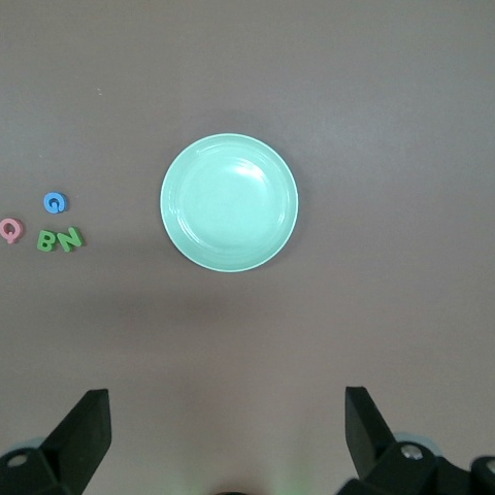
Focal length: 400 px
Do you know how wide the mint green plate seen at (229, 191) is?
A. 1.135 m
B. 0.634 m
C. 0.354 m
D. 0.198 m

D.

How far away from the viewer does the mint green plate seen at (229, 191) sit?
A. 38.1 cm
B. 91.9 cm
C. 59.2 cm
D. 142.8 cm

C.

